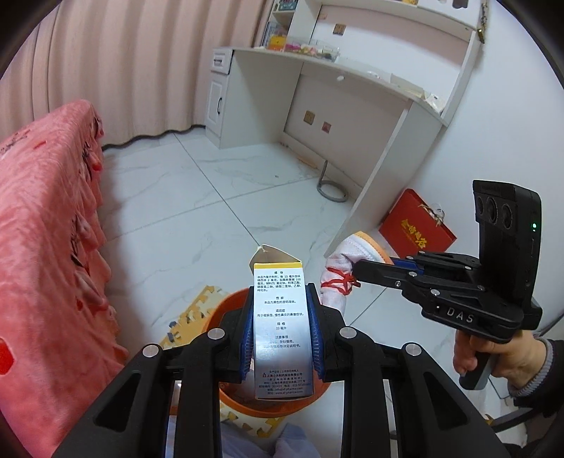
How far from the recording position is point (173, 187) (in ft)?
3.330

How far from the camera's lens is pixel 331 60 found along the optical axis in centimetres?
96.3

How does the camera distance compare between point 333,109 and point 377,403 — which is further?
point 333,109

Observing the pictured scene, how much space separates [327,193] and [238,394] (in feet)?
3.805

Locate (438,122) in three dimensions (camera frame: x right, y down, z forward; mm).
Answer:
(670, -511, 626)

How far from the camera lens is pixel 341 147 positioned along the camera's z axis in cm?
128.4

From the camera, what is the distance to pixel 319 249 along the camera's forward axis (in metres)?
0.976

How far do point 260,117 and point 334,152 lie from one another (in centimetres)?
58.2

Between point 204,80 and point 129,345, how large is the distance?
1.650 metres

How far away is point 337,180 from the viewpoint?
1.385 metres

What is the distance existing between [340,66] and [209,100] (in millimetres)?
1068

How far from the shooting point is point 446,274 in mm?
157

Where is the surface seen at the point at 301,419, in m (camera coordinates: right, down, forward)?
(0.065, 0.540, 0.502)

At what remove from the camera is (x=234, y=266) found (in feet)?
2.656

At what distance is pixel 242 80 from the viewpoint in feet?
3.439

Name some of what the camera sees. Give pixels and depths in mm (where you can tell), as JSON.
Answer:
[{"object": "orange bin", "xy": [226, 310]}, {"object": "upright medicine box", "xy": [282, 328], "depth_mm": 90}]

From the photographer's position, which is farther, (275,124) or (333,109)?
(275,124)

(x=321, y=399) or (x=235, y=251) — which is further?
(x=235, y=251)
